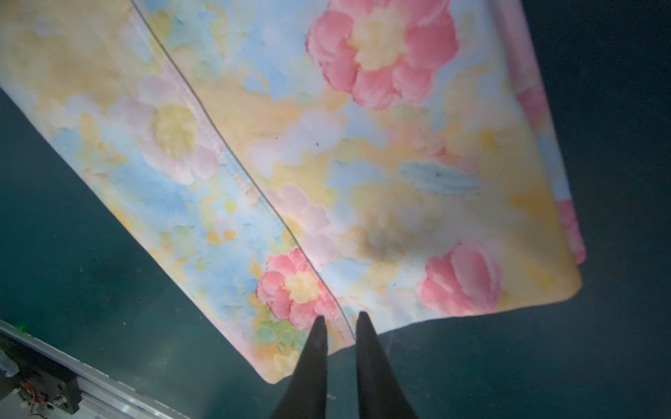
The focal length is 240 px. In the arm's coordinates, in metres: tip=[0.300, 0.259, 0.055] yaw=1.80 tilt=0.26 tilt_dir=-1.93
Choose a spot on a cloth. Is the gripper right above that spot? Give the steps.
Cloth: pixel (318, 150)
Going straight down, the gripper lands at: (356, 291)
Gap right in the picture ~ -0.019 m
Gap up in the picture ~ 0.066 m
Picture right, in the arm's axes = (cos(yaw), sin(yaw)) = (cos(1.80), sin(1.80)) = (-0.227, 0.974)
Picture up, in the arm's axes = (-sin(yaw), cos(yaw)) = (-0.974, -0.227)
Move = gap right * picture right + gap up * picture up = -0.019 * (-0.227, 0.974) + 0.066 * (-0.974, -0.227) = (-0.060, -0.033) m
Goal = tip + move = (0.300, 0.259) + (-0.060, -0.033) = (0.240, 0.226) m
Length of the move = sqrt((-0.060)**2 + (-0.033)**2) = 0.068 m
Lined up (within 0.02 m)? 0.068 >= 0.02, so no
